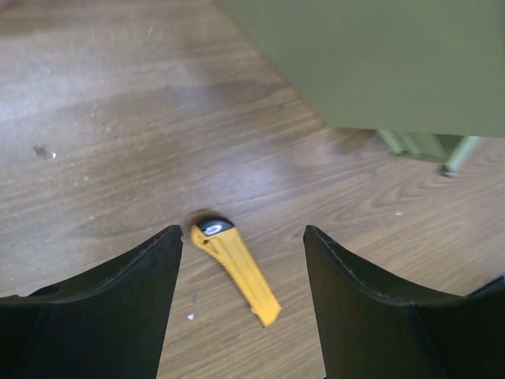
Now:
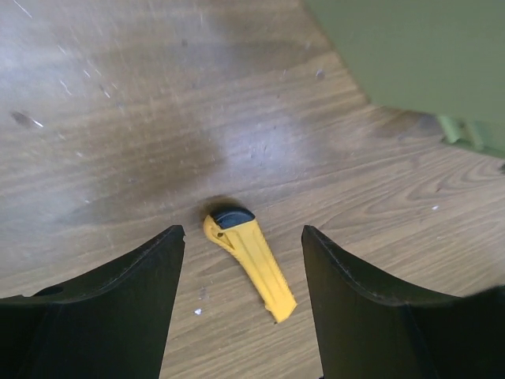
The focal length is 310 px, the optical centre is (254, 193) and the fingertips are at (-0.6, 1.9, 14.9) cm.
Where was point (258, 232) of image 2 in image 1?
[239, 239]
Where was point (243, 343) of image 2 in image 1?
[235, 348]
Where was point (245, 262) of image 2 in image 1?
[229, 267]
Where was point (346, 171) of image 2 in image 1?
[311, 184]
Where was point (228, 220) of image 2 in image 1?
[211, 228]
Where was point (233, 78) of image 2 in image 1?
[209, 112]
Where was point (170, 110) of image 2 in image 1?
[158, 139]
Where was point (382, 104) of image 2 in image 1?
[336, 126]
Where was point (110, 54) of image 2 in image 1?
[110, 99]
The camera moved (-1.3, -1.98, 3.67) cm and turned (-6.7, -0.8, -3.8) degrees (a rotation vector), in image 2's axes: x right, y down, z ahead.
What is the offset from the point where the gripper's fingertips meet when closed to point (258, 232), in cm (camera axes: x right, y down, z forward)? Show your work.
Same point in image 1: (239, 239)
Lens distortion: small
Without the rotation = (239, 239) rotated by (6.7, 0.8, 3.8) degrees = (242, 201)
Disparity in y = 201 - 232 = -31 px
Pixels from centre = 201 - 193 = 8 px
Depth = (focal length * move down - pixels from centre * move ahead) / disparity = (310 * (-1.98) - 8 * 3.67) / (-31) = (-613.8 - 29.36) / (-31) = -643.16 / (-31) = 20.7 cm
Right of the camera = (x - centre x) * depth / focal length = (258 - 254) * 20.7 / 310 = 0.3 cm
Down from the camera = (y - centre y) * depth / focal length = (232 - 193) * 20.7 / 310 = 2.6 cm
From the fingertips = (right, down, depth) - fingertips = (0.3, 2.6, 20.7) - (-0.6, 1.9, 14.9) = (0.9, 0.7, 5.8) cm
Between the fingers? no
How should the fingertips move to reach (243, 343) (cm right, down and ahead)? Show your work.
Same point in image 1: (235, 348)
Lens distortion: small
Without the rotation = (235, 348) rotated by (6.7, 0.8, 3.8) degrees = (232, 304)
Disparity in y = 304 - 343 = -39 px
Pixels from centre = 304 - 193 = 111 px
Depth = (focal length * move down - pixels from centre * move ahead) / disparity = (310 * (-1.98) - 111 * 3.67) / (-39) = (-613.8 - 407.37) / (-39) = -1021.17 / (-39) = 26.2 cm
Right of the camera = (x - centre x) * depth / focal length = (243 - 254) * 26.2 / 310 = -0.9 cm
Down from the camera = (y - centre y) * depth / focal length = (343 - 193) * 26.2 / 310 = 12.7 cm
From the fingertips = (right, down, depth) - fingertips = (-0.9, 12.7, 26.2) - (-0.6, 1.9, 14.9) = (-0.3, 10.8, 11.3) cm
Between the fingers? no
